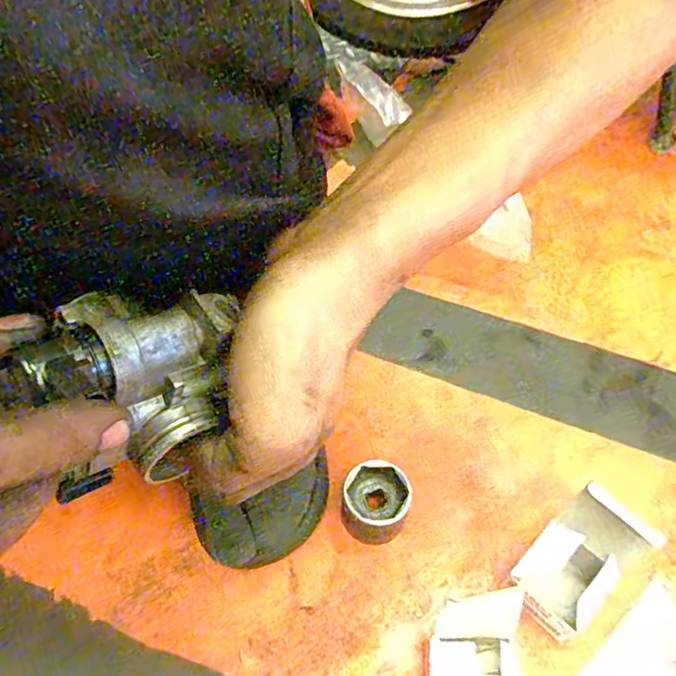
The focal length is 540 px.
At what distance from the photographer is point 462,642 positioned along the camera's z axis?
344mm

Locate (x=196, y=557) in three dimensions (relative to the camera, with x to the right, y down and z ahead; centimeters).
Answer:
(-11.1, 17.2, 40.6)

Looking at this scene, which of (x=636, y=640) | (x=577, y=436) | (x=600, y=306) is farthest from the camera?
(x=600, y=306)

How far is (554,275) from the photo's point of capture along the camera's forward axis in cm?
58.6

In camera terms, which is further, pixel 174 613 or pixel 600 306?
pixel 600 306

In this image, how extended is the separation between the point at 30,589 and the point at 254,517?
0.180 metres

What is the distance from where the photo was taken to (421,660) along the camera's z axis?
0.362m

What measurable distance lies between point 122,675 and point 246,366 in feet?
1.039

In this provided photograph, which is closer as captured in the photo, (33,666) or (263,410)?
(263,410)

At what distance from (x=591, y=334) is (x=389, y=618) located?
1.115 ft

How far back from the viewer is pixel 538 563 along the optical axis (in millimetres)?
376

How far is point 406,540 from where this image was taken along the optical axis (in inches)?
16.62

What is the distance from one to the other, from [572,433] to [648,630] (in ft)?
0.535

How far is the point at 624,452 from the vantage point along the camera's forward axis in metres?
0.470

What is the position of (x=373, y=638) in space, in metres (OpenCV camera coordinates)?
(0.026, 0.218, 0.372)

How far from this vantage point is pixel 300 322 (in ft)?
0.574

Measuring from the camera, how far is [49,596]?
385 millimetres

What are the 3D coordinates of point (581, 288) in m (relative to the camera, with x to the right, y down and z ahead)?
(0.259, -0.051, 0.582)

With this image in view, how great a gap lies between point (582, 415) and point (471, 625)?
237mm

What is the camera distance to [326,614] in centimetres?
38.3

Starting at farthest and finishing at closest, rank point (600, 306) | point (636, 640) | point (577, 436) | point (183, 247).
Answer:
1. point (600, 306)
2. point (577, 436)
3. point (636, 640)
4. point (183, 247)

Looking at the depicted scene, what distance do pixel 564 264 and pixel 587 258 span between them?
0.030 metres

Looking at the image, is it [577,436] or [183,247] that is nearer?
[183,247]
